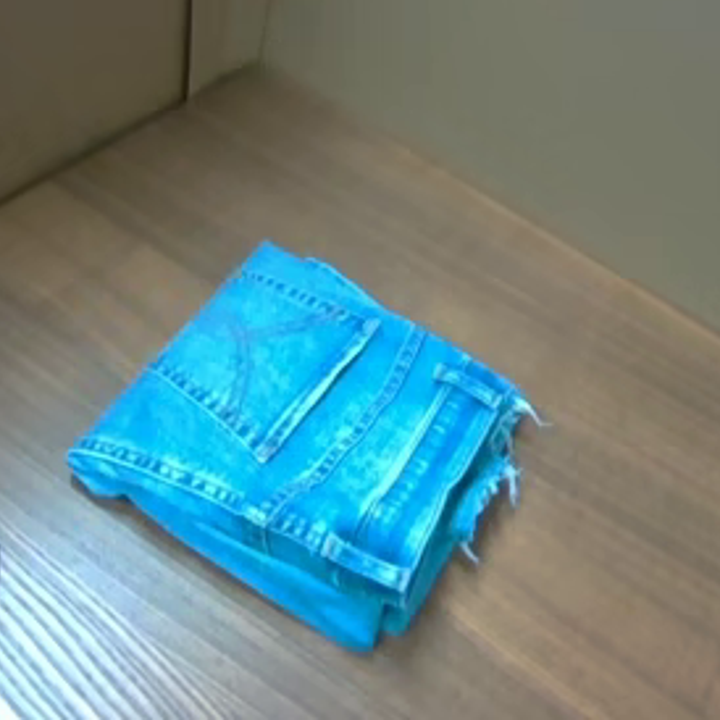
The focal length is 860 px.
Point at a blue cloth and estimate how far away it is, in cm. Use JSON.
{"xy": [300, 440], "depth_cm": 55.0}
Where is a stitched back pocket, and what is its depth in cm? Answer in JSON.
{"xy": [256, 361], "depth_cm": 58.0}
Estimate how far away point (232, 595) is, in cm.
51.3
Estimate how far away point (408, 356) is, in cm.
60.6
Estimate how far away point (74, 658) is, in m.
0.470
